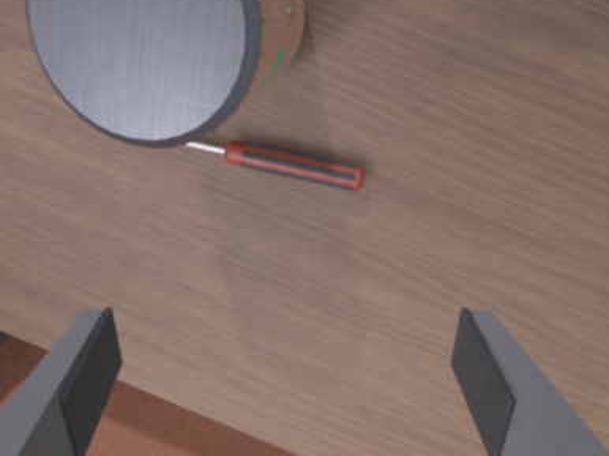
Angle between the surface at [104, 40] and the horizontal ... 0°
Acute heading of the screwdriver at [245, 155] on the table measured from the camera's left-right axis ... 11°
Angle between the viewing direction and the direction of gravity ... 26°
